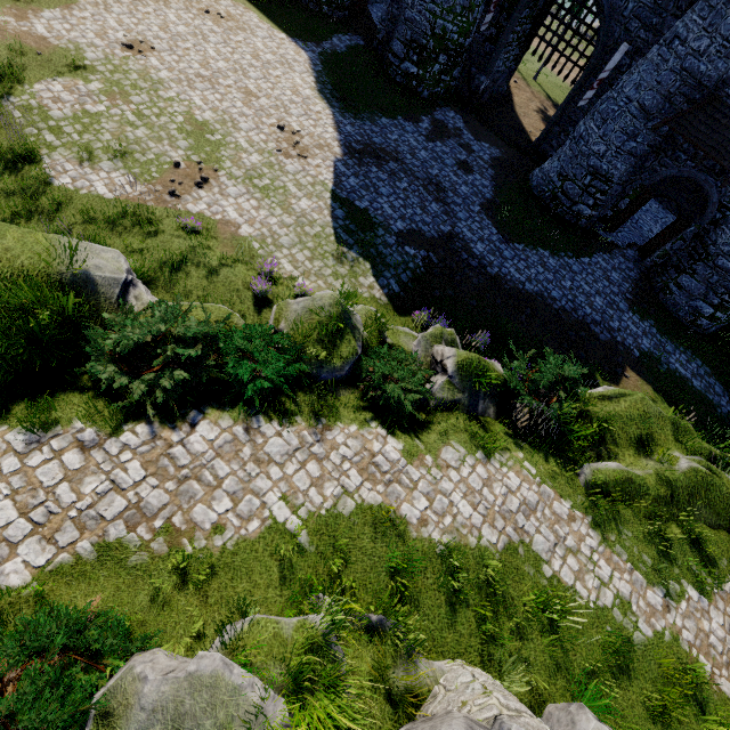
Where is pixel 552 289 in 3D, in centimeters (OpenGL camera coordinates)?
(838, 339, -1630)

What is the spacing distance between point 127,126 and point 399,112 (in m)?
13.3

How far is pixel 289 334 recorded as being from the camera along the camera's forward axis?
8.84 m

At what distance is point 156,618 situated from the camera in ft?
17.3

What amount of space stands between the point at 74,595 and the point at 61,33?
20159mm

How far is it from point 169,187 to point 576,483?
602 inches

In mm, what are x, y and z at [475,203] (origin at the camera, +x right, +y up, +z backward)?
(5362, 7863, -17781)

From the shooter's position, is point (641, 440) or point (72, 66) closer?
point (641, 440)

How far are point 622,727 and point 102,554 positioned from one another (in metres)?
9.76

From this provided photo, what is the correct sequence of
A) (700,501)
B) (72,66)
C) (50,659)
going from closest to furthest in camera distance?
1. (50,659)
2. (700,501)
3. (72,66)

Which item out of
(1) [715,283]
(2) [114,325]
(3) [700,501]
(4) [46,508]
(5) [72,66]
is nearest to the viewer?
(4) [46,508]

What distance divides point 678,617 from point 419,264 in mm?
12510

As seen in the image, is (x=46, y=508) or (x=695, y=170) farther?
(x=695, y=170)

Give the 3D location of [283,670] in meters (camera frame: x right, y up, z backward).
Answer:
(-1.10, -4.10, -4.91)

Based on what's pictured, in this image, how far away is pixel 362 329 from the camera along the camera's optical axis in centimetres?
923

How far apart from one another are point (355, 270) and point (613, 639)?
11.9 meters

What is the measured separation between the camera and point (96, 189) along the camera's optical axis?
37.6 feet

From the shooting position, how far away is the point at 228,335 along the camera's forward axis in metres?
7.71

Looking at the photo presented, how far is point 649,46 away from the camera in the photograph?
670 inches

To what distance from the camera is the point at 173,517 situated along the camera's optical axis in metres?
6.11

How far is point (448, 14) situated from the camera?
18.2 meters

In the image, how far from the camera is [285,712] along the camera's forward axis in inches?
164
